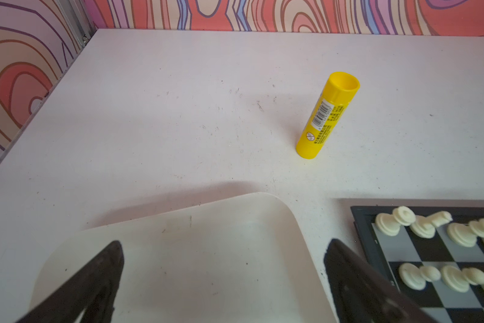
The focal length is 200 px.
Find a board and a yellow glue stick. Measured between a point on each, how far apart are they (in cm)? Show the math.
Board: at (452, 307), depth ≈ 14.6 cm
Yellow glue stick: at (343, 85), depth ≈ 17.8 cm
Offset in the image plane ≈ 16.8 cm
Depth offset = 17.8 - 14.6 = 3.2 cm
Total distance = sqrt(offset in the image plane^2 + depth offset^2) = sqrt(16.8^2 + 3.2^2) = 17.1 cm
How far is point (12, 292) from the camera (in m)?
0.163
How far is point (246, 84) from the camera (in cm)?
32.4
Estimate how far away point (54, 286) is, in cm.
14.9
